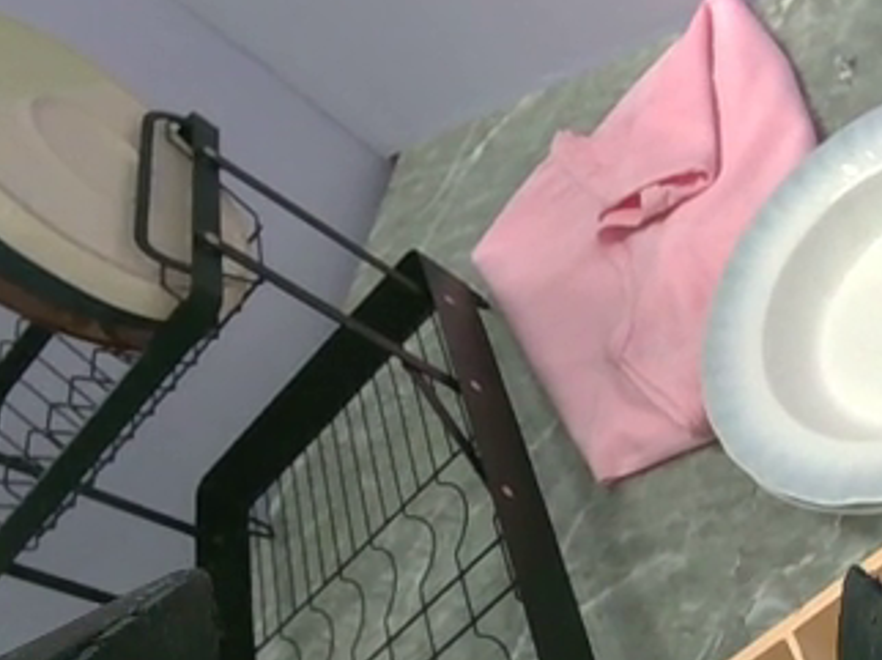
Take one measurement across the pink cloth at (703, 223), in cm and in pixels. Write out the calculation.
True size ~ 22.7 cm
Edge pixels: (538, 377), (812, 124)
Size in pixels = sqrt((812 - 538)**2 + (377 - 124)**2) = 373 px
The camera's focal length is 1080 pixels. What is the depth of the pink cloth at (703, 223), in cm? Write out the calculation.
Depth = focal length * true size / size in pixels = 1080 * 22.7 / 373 = 65.7 cm
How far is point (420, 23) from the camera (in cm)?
85.8
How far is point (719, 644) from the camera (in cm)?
52.8
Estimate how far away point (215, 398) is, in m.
0.939
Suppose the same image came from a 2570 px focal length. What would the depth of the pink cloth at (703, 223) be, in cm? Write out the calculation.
Depth = focal length * true size / size in pixels = 2570 * 22.7 / 373 = 156.4 cm
